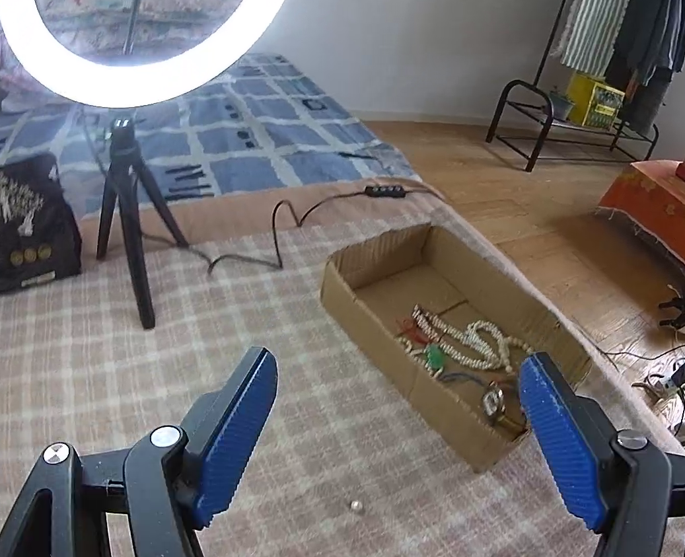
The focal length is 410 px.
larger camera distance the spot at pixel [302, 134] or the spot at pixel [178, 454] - the spot at pixel [302, 134]
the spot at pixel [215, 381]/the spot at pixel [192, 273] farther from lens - the spot at pixel [192, 273]
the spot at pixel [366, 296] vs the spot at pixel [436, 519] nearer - the spot at pixel [436, 519]
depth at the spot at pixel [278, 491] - 28.7 cm
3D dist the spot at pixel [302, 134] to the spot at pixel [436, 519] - 75.7 cm
